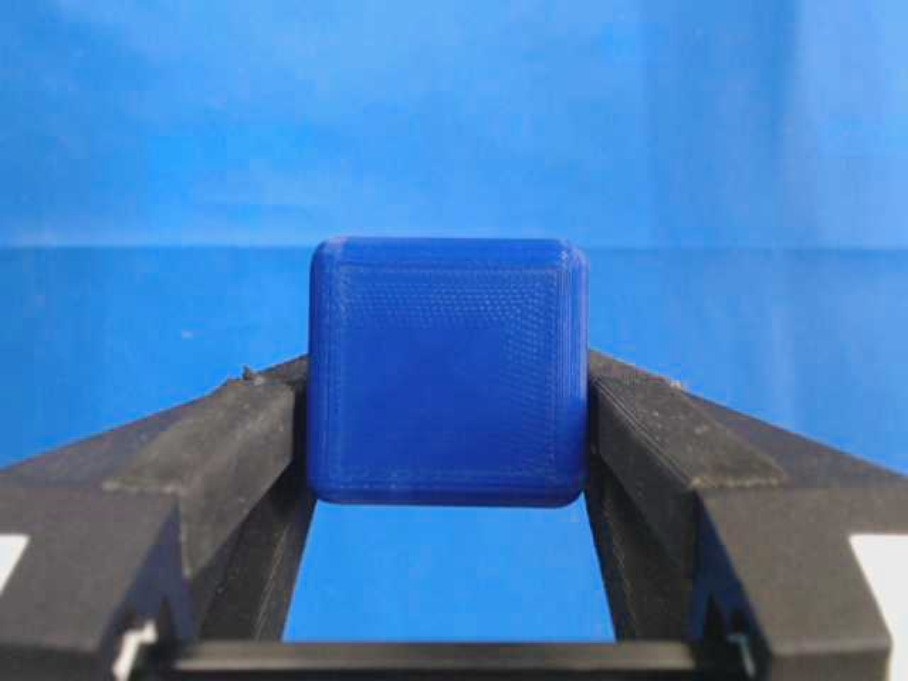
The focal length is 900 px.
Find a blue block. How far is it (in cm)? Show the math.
Location: (446, 397)
Opposite edges: (309, 369), (585, 373)
Span in the image = √((585 − 309)² + (373 − 369)²) = 276 px
Real span ≈ 4.2 cm
Depth = focal length × real span / span in the image = 900 × 4.2 / 276 = 13.7 cm
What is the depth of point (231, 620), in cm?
12.4
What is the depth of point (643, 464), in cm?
11.6
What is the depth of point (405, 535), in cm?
38.3
